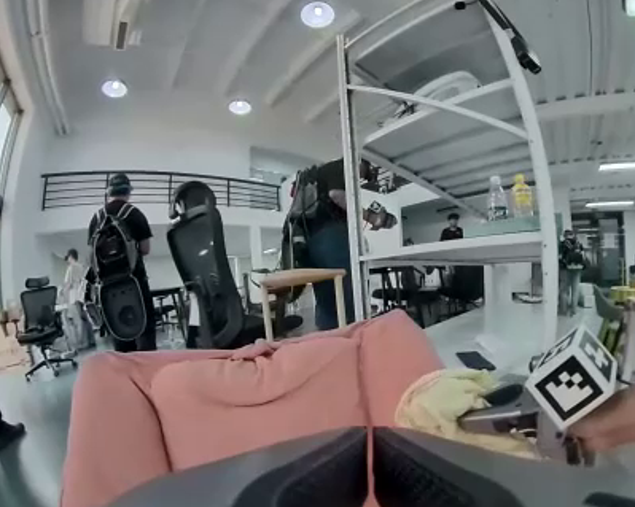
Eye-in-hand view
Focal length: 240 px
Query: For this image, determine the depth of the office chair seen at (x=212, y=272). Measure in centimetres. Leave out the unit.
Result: 108.6
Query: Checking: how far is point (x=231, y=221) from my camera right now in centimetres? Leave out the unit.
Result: 647.5
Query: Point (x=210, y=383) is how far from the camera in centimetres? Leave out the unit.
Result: 34.8
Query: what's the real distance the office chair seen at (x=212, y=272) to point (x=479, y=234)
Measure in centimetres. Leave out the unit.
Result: 105.9
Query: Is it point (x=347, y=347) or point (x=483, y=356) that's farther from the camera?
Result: point (x=483, y=356)
